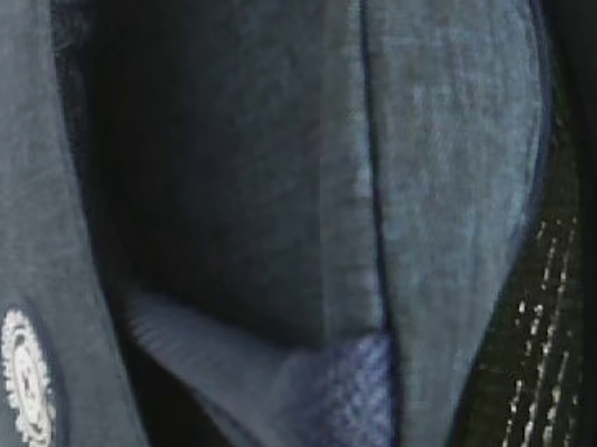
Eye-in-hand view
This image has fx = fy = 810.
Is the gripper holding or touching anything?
No gripper fingers can be clearly made out, so it isn't possible to tell whether anything is being held.
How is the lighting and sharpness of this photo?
The photo is dim and blurry, with deep shadows and little fine detail.
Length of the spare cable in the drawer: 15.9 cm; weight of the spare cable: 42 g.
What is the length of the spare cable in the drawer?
15.9 cm
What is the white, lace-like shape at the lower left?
A pale patterned oval patch or emblem
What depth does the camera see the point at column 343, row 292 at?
87 millimeters
